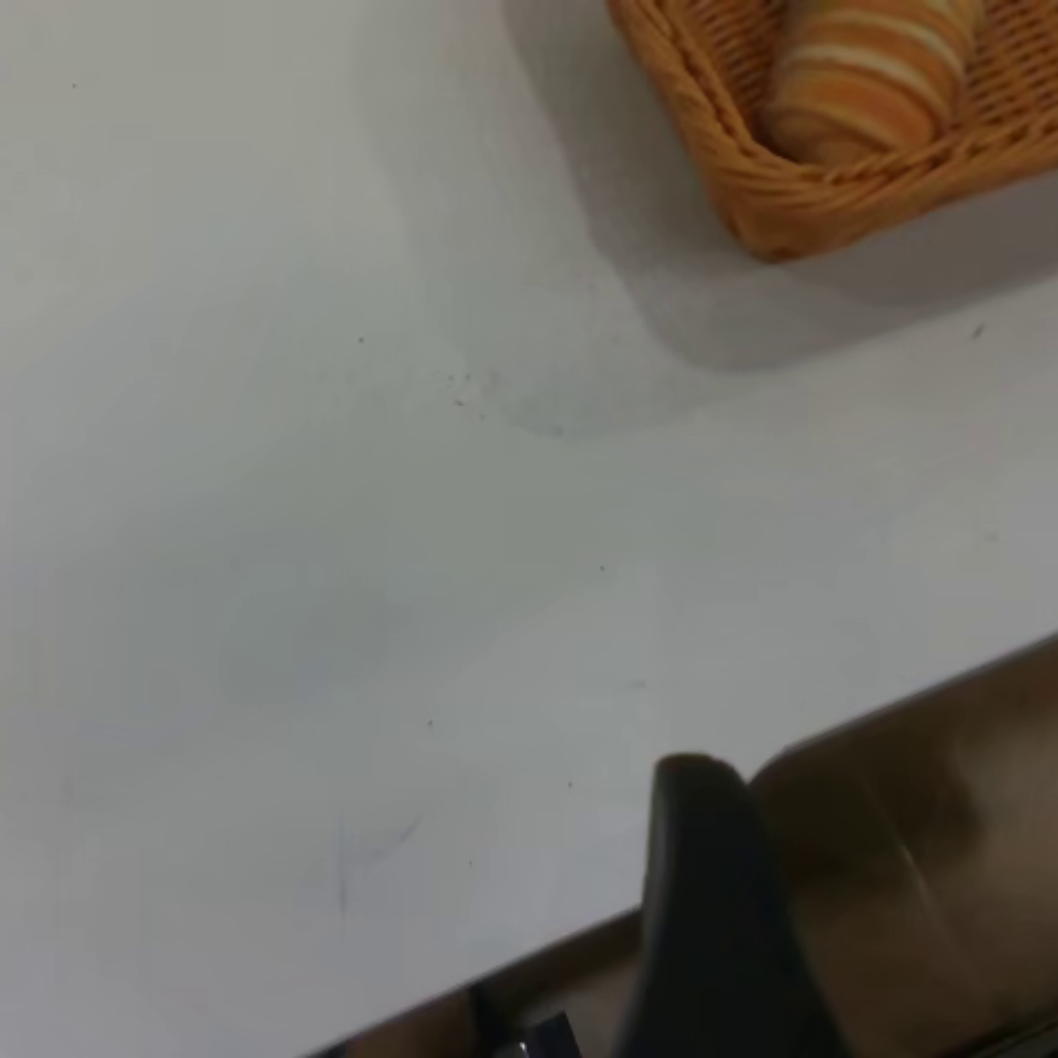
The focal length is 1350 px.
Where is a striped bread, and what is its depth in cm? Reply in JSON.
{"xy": [871, 71], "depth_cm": 46.5}
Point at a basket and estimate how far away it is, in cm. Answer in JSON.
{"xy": [1034, 133], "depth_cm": 42.4}
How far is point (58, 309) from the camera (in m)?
0.463
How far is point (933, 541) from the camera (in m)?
0.425
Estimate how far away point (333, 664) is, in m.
0.410
